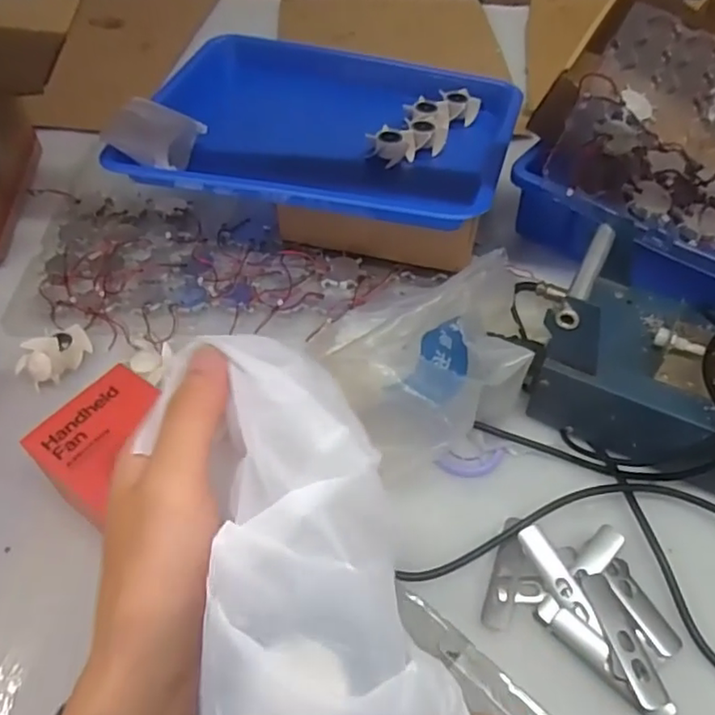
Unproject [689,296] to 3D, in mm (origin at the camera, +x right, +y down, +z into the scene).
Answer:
(255, -47, 467)

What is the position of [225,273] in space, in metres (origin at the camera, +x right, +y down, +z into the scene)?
(-0.125, -0.079, 0.575)

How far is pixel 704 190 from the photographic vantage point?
0.484m

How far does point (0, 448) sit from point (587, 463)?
0.443 meters

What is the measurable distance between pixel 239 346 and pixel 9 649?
303 mm

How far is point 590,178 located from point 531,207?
11.0cm

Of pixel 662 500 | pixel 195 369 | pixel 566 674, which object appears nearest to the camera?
pixel 195 369

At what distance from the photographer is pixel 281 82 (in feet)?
2.021

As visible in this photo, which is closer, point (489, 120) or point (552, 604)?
point (552, 604)

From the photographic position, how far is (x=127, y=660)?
0.202 m

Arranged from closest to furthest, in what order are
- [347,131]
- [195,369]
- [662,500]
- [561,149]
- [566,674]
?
[195,369]
[566,674]
[662,500]
[561,149]
[347,131]

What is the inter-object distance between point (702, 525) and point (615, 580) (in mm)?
79

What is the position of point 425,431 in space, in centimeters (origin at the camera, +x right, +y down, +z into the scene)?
(4.7, 5.2, 42.8)

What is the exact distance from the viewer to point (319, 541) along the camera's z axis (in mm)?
188

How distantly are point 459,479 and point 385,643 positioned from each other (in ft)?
0.906

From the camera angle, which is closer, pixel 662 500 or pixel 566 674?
pixel 566 674

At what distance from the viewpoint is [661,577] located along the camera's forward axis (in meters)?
0.399

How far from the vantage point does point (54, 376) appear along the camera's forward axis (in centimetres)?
49.8

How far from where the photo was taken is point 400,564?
40.0 cm

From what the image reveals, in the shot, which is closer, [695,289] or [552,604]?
[552,604]

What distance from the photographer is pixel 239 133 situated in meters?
0.578

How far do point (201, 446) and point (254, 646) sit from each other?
73 millimetres

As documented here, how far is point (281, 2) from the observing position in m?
0.958
